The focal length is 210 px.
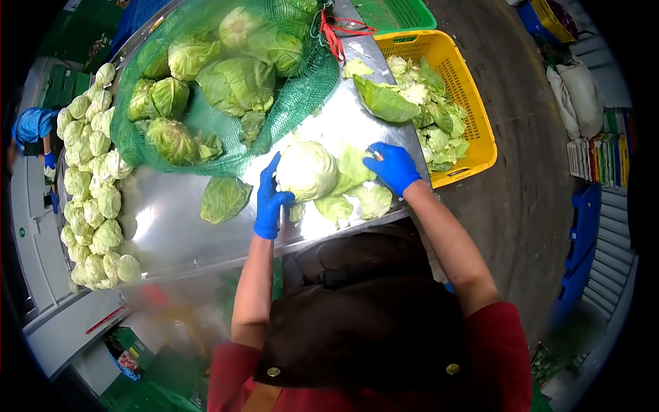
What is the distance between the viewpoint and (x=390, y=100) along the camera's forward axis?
356mm

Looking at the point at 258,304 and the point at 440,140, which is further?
the point at 440,140

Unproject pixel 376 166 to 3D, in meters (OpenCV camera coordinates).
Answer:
(0.107, -0.068, 0.400)

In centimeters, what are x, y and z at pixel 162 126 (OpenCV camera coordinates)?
(-38.9, -18.3, 38.3)

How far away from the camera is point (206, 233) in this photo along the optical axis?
0.54m

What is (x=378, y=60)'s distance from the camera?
1.430 feet

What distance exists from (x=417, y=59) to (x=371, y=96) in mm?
733

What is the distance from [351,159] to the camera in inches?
17.66

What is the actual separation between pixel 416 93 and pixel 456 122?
0.49 meters

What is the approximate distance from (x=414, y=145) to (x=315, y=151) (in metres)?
0.25

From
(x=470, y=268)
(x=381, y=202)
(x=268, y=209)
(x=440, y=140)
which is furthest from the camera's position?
(x=440, y=140)

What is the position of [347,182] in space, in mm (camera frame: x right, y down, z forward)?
(54, -41, 451)

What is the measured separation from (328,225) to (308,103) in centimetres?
28.7

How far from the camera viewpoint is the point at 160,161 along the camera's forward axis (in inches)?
14.85

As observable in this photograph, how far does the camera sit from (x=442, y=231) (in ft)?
1.03

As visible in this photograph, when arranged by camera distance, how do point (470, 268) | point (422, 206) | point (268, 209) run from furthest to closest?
point (268, 209)
point (422, 206)
point (470, 268)

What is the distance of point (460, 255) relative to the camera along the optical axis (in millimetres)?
283

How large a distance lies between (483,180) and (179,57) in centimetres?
168.9

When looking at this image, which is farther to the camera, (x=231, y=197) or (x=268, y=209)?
(x=231, y=197)

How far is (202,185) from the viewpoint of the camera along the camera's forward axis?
1.706 feet

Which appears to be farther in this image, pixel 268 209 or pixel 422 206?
pixel 268 209

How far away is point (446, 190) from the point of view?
3.912ft

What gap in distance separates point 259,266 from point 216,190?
0.23 meters
